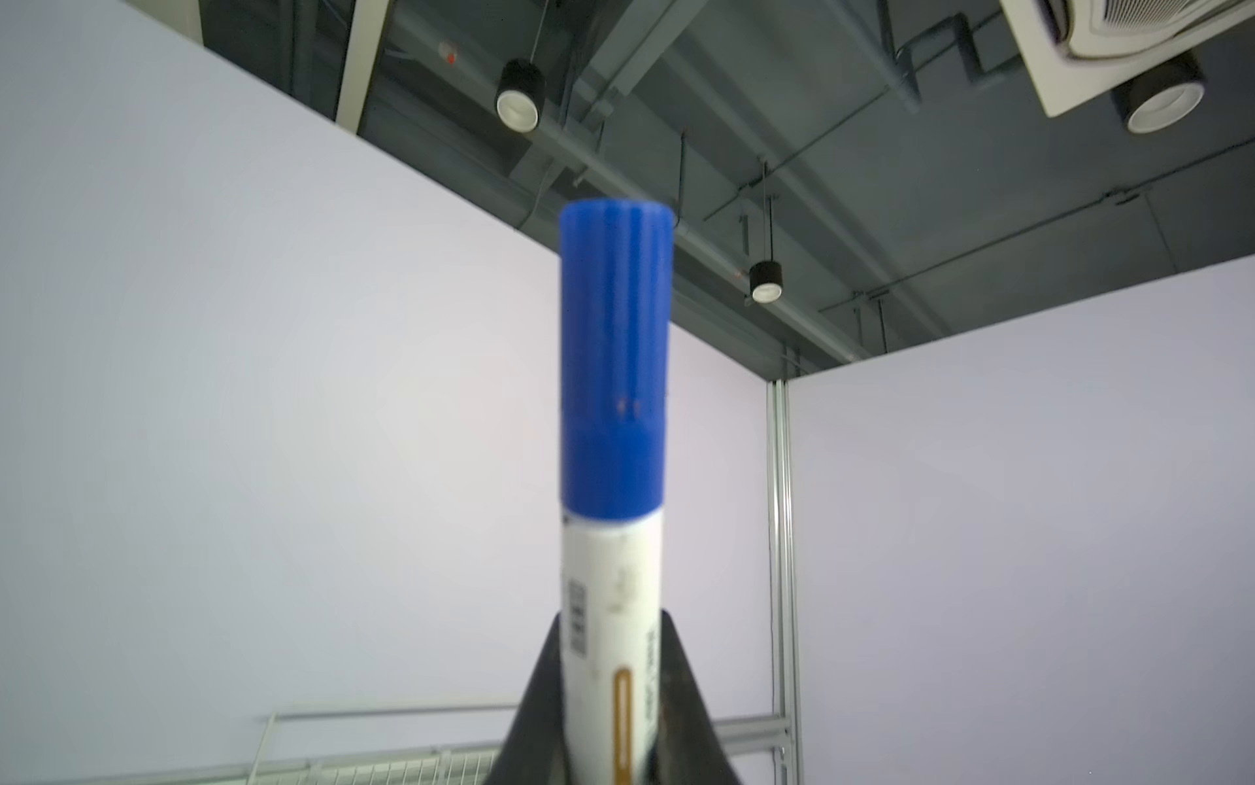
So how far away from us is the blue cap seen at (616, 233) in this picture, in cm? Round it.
~5 cm

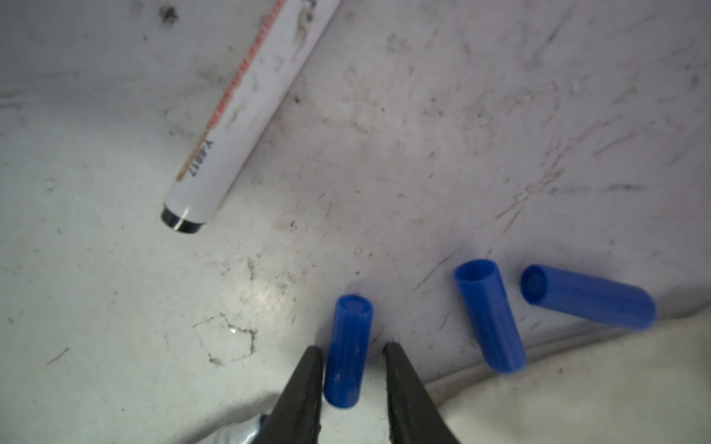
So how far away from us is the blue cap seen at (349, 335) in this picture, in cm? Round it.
~8 cm

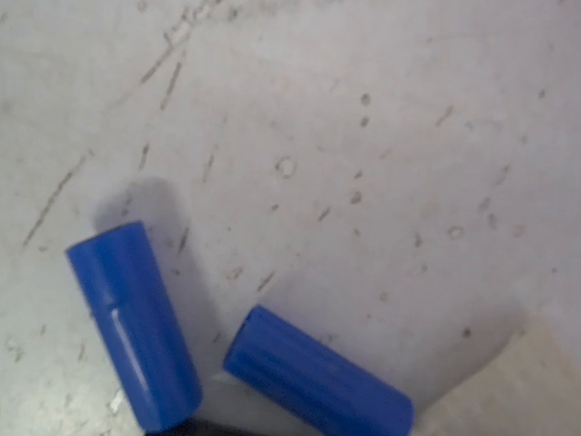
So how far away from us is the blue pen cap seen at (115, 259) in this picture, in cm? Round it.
~8 cm

